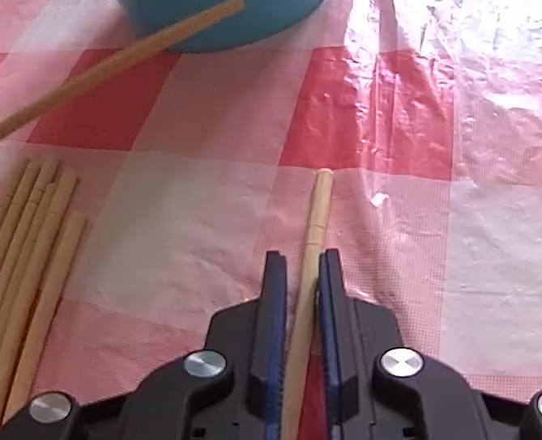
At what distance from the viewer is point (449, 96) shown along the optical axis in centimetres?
15.7

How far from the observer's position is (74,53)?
8.40 inches

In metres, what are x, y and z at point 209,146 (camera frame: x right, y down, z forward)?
(-0.021, -0.024, 0.167)

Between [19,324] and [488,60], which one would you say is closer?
[19,324]

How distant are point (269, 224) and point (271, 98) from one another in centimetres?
5.2

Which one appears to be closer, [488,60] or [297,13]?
[488,60]

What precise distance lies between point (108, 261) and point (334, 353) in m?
0.087

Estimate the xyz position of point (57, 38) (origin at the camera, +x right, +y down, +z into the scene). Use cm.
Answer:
(-11.0, -8.8, 22.4)

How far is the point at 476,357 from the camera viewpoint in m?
0.112

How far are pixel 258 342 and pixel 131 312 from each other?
2.44 inches

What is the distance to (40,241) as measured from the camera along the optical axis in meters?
0.157

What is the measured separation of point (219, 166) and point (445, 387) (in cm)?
10.8

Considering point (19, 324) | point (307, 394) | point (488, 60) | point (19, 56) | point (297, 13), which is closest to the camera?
point (307, 394)

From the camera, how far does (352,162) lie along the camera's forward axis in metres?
0.151

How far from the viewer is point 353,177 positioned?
0.148 meters

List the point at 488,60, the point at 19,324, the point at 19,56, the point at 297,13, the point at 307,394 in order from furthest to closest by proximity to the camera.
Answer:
the point at 19,56
the point at 297,13
the point at 488,60
the point at 19,324
the point at 307,394

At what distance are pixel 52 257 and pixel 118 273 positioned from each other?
0.028m

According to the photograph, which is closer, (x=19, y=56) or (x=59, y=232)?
(x=59, y=232)

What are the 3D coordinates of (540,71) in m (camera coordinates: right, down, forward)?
(0.097, -0.051, 0.154)

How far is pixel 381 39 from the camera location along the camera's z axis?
0.177 m

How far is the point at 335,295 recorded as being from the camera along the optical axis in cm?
10.5

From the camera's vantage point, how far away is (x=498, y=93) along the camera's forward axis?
6.03 inches
